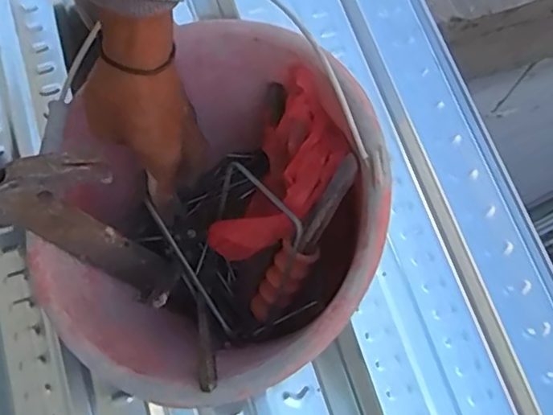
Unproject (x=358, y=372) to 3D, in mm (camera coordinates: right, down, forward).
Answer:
(82, 165, 574)

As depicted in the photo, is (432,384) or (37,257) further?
(432,384)

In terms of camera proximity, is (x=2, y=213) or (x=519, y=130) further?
(x=519, y=130)

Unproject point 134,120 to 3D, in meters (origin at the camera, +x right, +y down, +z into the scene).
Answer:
(-0.100, -0.061, 0.404)

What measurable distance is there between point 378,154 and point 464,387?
0.286m

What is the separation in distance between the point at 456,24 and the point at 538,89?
44.9cm

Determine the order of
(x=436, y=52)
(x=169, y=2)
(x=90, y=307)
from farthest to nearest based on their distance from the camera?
(x=436, y=52) → (x=90, y=307) → (x=169, y=2)

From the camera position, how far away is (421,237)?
611 millimetres

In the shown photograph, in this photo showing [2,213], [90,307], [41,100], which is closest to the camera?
[2,213]

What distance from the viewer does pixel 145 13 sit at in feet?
1.186

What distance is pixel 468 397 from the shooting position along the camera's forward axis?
0.555m

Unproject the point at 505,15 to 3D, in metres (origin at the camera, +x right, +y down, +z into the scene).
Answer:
(0.311, -0.260, 0.780)

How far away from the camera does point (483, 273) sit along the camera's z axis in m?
0.650

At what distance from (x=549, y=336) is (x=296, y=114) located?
0.389 metres

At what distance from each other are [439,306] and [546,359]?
144 mm

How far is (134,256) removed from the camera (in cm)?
49.9

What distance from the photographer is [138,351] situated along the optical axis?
436 mm

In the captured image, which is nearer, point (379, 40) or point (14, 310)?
point (14, 310)

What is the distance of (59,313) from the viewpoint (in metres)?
0.429

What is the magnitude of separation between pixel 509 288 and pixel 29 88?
58.3 cm

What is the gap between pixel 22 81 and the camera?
0.651 m

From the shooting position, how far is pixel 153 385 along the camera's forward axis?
40.2cm

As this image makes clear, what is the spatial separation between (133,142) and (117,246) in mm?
101
